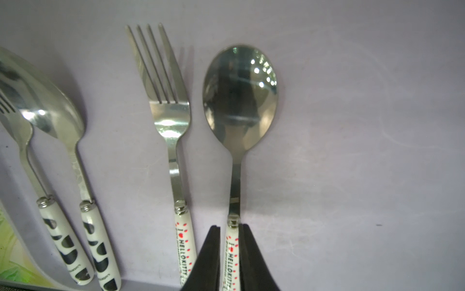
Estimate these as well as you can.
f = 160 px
Prompt: How should I move, left or right, to get my gripper in line with the fork @ (169,113)? Use a full sentence.
Response: From the hand's current position, the fork @ (169,113) is to the left.

Prompt: left/right + up/down from the tool axis to the spoon @ (240,95)
Use a full sentence.
Response: In the wrist camera view, aligning the jaws with the spoon @ (240,95) takes a move of 0.5 cm right and 7.1 cm up.

Prompt: Would moving the gripper 1 cm in its pointing direction leave it still before the spoon @ (240,95)?
Response: Yep.

